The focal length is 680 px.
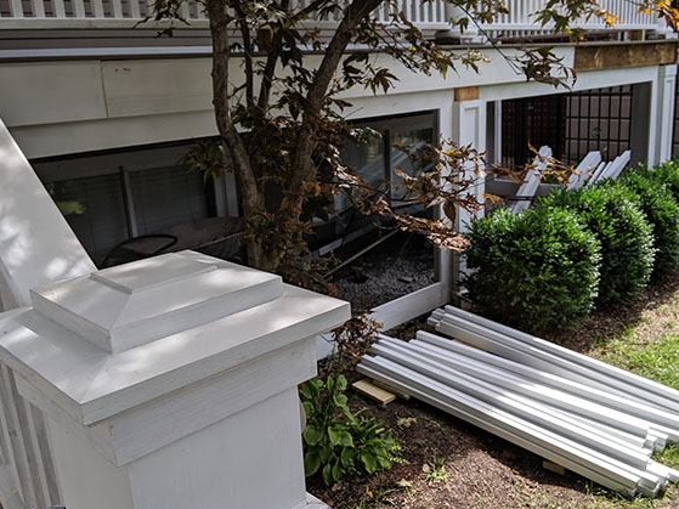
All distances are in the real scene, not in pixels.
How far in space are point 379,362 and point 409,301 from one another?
989mm

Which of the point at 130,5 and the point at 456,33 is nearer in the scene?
the point at 130,5

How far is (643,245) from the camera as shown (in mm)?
5114

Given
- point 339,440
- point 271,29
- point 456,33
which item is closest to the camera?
point 271,29

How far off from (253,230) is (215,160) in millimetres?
408

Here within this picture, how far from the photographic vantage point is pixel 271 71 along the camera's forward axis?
9.92 feet

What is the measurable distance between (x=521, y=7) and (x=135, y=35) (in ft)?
9.97

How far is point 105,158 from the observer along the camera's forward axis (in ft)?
12.8

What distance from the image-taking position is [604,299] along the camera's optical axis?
524 cm

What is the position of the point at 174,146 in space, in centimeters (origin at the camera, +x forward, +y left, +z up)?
(417, 100, 66)

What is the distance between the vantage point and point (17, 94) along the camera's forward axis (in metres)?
2.79

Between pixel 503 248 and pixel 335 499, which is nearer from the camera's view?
pixel 335 499

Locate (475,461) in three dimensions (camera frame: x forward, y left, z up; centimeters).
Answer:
(337, -68, -104)

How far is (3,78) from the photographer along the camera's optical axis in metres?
2.73

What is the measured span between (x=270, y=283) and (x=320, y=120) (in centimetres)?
191

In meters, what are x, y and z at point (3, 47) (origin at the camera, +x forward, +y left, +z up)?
(3.42, 1.66, 1.02)

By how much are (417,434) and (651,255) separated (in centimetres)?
278

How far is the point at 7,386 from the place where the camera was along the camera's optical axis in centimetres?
157

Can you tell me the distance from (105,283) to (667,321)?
502 cm

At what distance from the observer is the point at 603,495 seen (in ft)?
10.2

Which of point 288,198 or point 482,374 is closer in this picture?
point 288,198

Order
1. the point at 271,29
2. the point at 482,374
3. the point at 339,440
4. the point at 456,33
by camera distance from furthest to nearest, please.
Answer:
the point at 456,33 > the point at 482,374 > the point at 339,440 > the point at 271,29

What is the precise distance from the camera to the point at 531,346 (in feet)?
14.4
